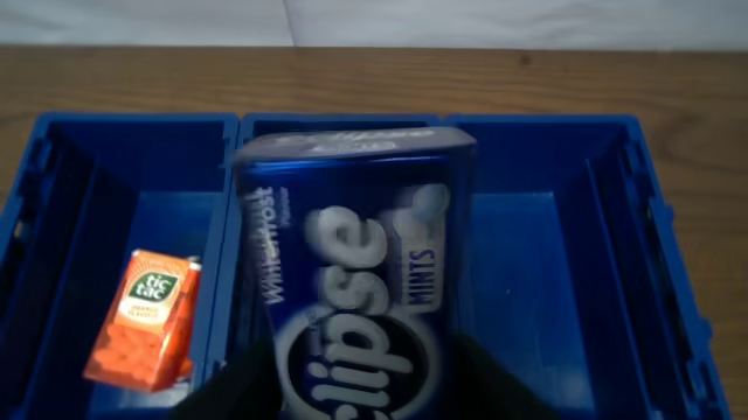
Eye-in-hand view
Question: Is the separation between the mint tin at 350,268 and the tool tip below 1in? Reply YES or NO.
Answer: NO

